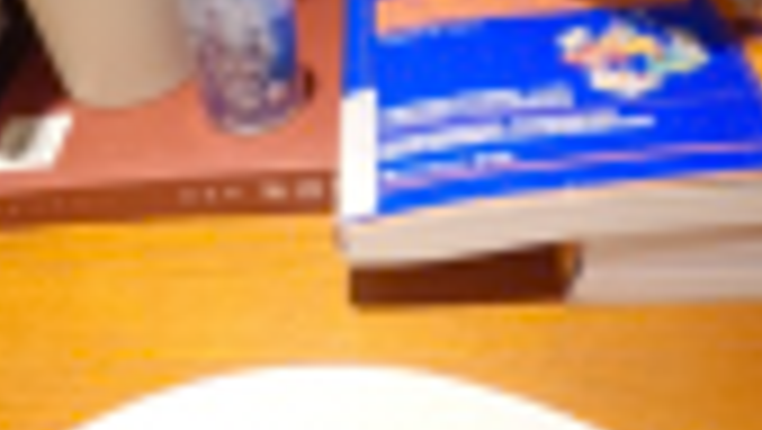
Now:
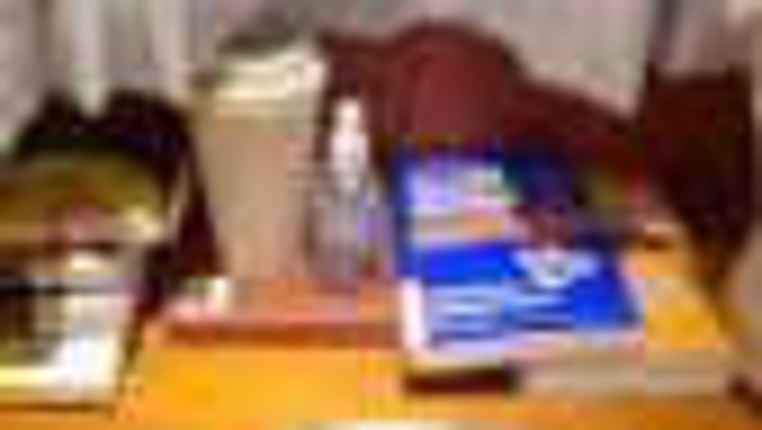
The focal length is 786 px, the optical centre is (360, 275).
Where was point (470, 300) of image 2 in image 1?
[473, 119]
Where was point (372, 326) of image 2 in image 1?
[293, 177]
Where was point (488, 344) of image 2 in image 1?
[499, 207]
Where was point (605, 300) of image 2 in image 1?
[722, 116]
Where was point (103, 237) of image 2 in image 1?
out of view
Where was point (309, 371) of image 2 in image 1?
[189, 265]
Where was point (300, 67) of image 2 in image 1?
out of view
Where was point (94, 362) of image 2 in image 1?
out of view
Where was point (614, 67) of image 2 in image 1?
out of view
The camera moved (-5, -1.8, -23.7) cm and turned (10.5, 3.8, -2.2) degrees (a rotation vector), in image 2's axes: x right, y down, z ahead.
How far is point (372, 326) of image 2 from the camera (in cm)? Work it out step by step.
In image 1: (293, 177)
Lens distortion: small
Without the rotation = (293, 177) rotated by (-10.5, -3.8, 2.2) degrees = (242, 318)
Parallax in x = 242 - 372 = -130 px
Pixels from centre = 242 - 360 = -118 px
Depth = (focal length · move right - pixels from centre · move ahead) / parallax = (786 · (-5) - (-118) · (-23.7)) / (-130) = (-3930 - 2796.6) / (-130) = -6726.6 / (-130) = 51.7 cm
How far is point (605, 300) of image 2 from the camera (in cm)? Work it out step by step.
In image 1: (722, 116)
Lens distortion: too large to triangulate
Estimated depth ≈ 48.0 cm
